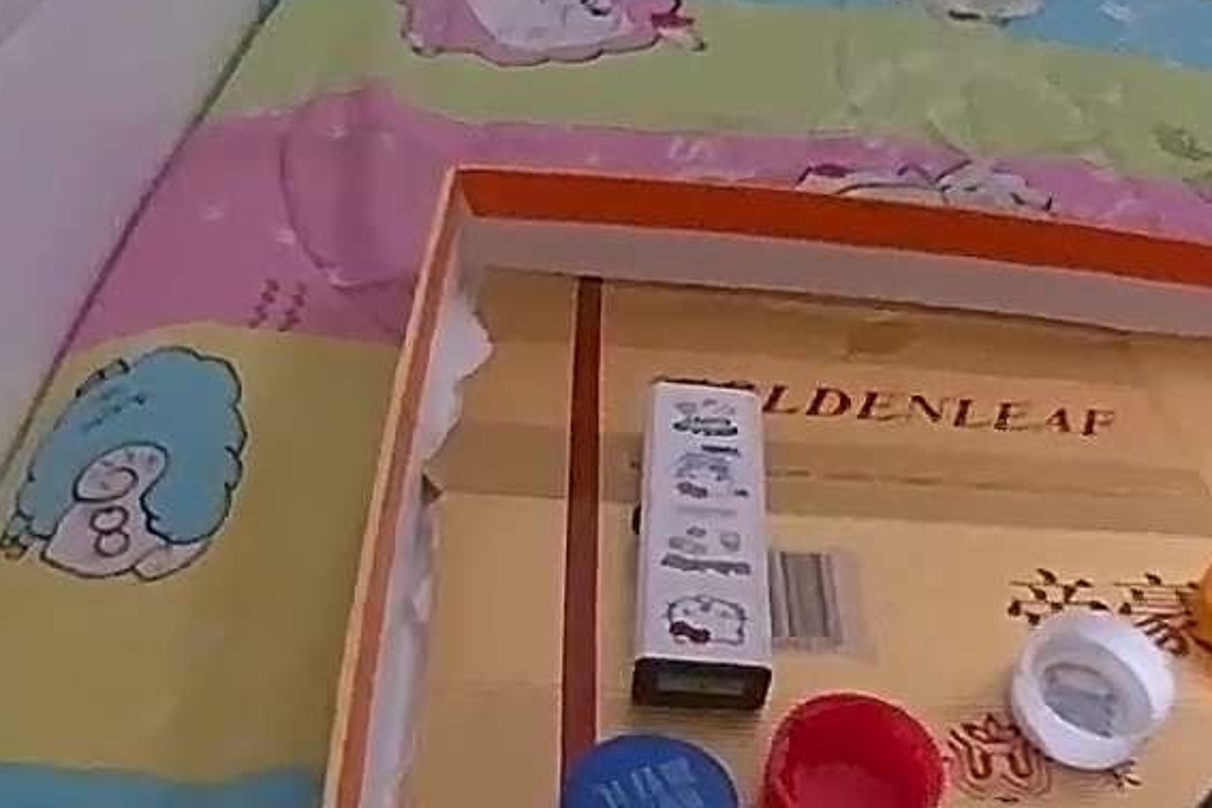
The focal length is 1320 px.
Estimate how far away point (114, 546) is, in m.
0.250
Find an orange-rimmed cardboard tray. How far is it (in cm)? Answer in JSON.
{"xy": [937, 231], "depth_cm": 34.0}
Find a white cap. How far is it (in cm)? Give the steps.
Location: (1091, 691)
Edge pixels: (1029, 641), (1150, 739)
Apparent size = √((1150 − 1029)² + (739 − 641)²) = 156 px
True size ≈ 3.1 cm
Distance from the camera = focal length × true size / apparent size = 1320 × 3.1 / 156 = 26.2 cm
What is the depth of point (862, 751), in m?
0.235
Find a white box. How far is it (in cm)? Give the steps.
Location: (706, 546)
Edge pixels: (638, 544), (768, 549)
Apparent size = √((768 − 638)² + (549 − 544)²) = 130 px
True size ≈ 2.5 cm
Distance from the camera = focal length × true size / apparent size = 1320 × 2.5 / 130 = 25.4 cm
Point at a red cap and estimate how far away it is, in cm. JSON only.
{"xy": [851, 777], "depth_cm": 23.4}
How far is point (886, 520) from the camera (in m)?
0.288
